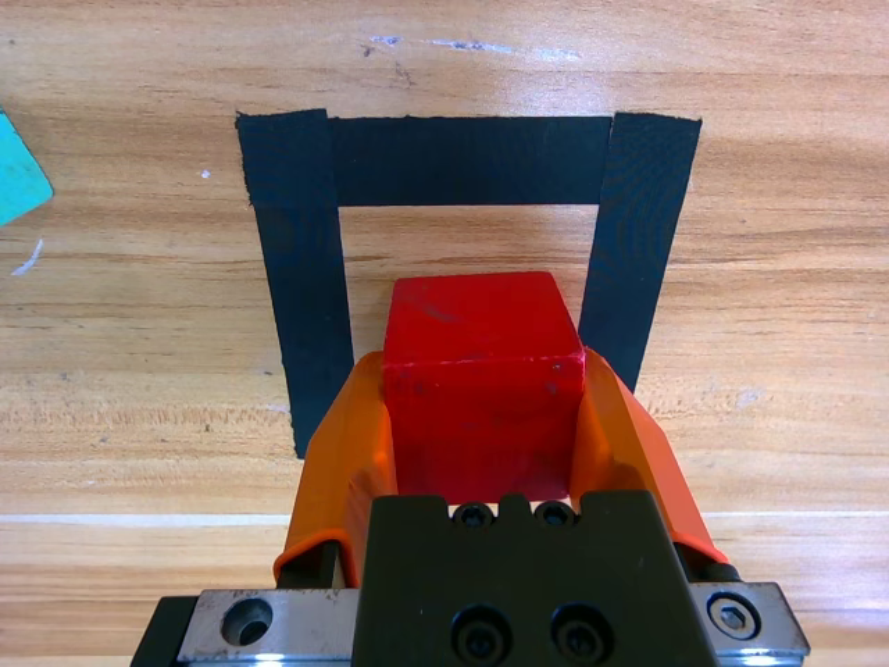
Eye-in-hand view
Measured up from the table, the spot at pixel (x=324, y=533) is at 7 cm.
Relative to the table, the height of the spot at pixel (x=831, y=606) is 0 cm.
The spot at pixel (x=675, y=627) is 9 cm above the table.
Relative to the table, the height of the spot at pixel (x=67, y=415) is 0 cm.
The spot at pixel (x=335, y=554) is 7 cm above the table.
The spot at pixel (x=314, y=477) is 6 cm above the table.
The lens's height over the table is 13 cm.
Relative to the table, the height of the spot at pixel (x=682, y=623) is 9 cm.
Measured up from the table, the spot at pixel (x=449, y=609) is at 9 cm.
